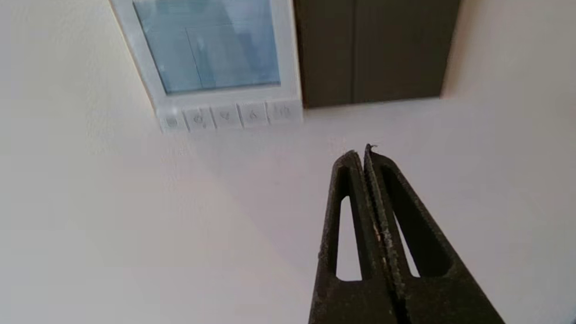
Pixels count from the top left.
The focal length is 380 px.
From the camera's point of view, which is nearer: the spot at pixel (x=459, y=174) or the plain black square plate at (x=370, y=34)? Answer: the plain black square plate at (x=370, y=34)
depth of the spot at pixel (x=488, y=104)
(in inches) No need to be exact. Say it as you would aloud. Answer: nine inches
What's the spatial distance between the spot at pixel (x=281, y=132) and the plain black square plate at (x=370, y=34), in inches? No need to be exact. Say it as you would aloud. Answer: three inches
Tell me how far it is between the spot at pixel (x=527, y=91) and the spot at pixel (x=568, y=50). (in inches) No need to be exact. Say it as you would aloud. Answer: one inch
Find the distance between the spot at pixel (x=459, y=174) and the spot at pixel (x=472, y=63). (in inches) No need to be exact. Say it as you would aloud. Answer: three inches
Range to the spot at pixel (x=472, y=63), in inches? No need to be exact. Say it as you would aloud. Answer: eight inches
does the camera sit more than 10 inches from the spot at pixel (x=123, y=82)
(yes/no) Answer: no
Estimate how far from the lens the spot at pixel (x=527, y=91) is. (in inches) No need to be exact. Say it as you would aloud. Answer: nine inches
